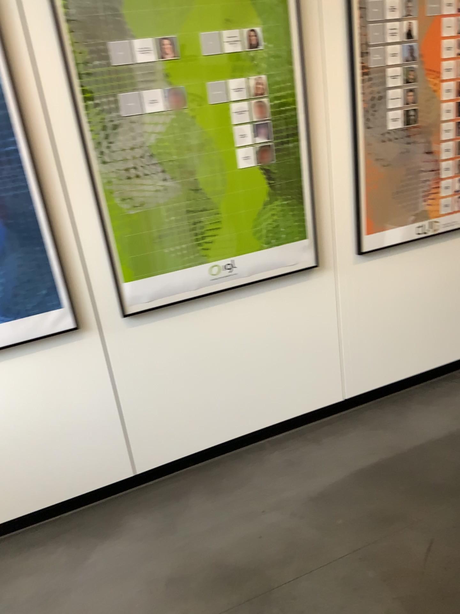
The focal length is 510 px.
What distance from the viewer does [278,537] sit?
2000 mm

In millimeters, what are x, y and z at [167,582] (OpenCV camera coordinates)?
(-222, 1026, 1860)

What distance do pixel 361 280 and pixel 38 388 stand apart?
1559 mm

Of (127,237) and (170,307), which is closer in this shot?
(127,237)

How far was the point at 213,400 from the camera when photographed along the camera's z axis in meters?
2.40

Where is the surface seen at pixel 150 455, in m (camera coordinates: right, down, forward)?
(-0.36, 0.71, 2.36)

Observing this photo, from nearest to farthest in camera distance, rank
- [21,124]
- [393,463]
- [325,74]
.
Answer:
1. [21,124]
2. [325,74]
3. [393,463]

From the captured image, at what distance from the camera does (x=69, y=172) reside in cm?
187

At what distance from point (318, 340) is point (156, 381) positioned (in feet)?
2.72

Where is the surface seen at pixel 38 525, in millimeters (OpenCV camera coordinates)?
(-825, 973, 2215)

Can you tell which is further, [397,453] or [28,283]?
[397,453]

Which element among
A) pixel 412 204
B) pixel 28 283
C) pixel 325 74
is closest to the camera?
pixel 28 283

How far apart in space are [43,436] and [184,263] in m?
0.93

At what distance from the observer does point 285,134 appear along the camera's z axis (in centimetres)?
212

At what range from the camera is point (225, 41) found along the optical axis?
1915 millimetres

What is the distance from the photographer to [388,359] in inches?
108

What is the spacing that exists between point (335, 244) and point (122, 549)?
5.24ft

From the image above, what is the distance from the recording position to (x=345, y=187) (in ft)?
7.62

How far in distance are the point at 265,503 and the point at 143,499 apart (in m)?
0.55

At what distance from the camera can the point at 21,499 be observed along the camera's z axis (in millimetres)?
2166

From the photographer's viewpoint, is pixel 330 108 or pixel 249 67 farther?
pixel 330 108

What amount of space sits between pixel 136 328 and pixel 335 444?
1112mm

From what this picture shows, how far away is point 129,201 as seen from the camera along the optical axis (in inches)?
77.2
